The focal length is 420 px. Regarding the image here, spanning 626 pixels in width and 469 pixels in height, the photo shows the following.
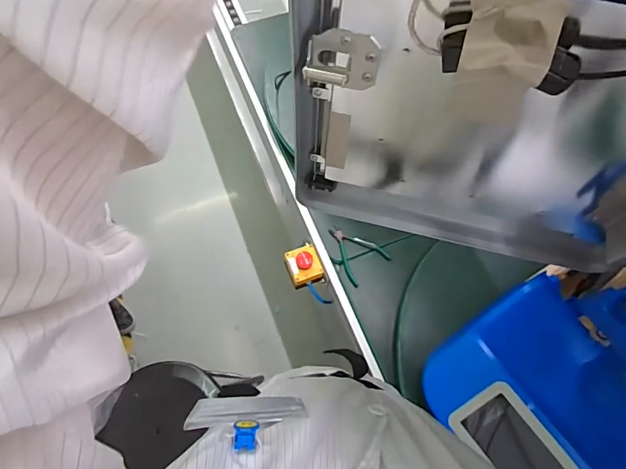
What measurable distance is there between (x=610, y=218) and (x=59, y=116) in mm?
441

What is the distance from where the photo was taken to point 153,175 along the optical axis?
1513mm

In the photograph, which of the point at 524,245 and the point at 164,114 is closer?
the point at 164,114

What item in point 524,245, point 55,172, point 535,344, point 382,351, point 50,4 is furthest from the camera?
point 382,351

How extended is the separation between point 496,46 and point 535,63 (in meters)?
0.02

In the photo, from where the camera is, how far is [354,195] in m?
0.49

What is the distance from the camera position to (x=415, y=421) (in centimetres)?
43.5

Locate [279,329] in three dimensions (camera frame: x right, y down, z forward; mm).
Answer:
(-114, 328, 1456)

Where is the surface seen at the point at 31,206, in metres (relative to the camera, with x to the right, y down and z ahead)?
(-0.079, -0.008, 0.118)

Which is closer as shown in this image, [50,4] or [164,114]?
[50,4]

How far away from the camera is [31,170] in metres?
0.11

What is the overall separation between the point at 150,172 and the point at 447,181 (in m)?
1.11

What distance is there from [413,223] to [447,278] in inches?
18.45

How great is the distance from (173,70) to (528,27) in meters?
0.21

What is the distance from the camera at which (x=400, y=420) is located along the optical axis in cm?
42.6

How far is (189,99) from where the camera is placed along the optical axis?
153.6 cm

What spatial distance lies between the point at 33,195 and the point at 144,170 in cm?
147.5

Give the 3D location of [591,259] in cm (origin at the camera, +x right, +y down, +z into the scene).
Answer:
(30.8, 2.8, 46.9)

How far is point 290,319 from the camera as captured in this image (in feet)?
4.81

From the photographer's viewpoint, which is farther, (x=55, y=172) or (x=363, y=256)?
(x=363, y=256)

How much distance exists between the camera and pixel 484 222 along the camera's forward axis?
1.575 feet

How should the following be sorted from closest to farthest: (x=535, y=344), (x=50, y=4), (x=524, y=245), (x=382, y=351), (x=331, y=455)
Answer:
(x=50, y=4)
(x=331, y=455)
(x=524, y=245)
(x=535, y=344)
(x=382, y=351)

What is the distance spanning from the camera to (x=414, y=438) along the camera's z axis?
398 millimetres
